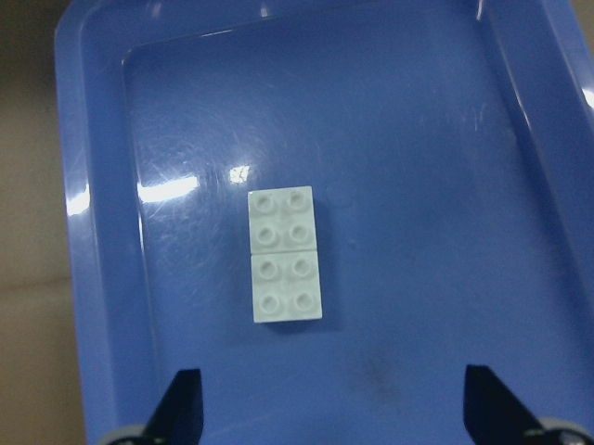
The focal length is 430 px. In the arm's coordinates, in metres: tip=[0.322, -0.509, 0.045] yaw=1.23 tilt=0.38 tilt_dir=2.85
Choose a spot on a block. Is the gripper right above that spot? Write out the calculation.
Block: pixel (285, 278)
Going straight down, the gripper lands at: (326, 373)
Offset right in the picture ≈ -0.019 m
Offset up in the picture ≈ 0.044 m
Picture right, in the arm's axes = (cos(yaw), sin(yaw)) = (cos(1.23), sin(1.23)) = (0.334, 0.942)
Picture up, in the arm's axes = (-sin(yaw), cos(yaw)) = (-0.942, 0.334)
Move = offset right · picture right + offset up · picture up = -0.019 · (0.334, 0.942) + 0.044 · (-0.942, 0.334) = (-0.048, -0.003) m
Target = tip + move = (0.322, -0.509) + (-0.048, -0.003) = (0.274, -0.512) m
Length of the move = √((-0.048)² + (-0.003)²) = 0.048 m
Lined up (within 0.02 m)? 0.048 ≥ 0.02, so no
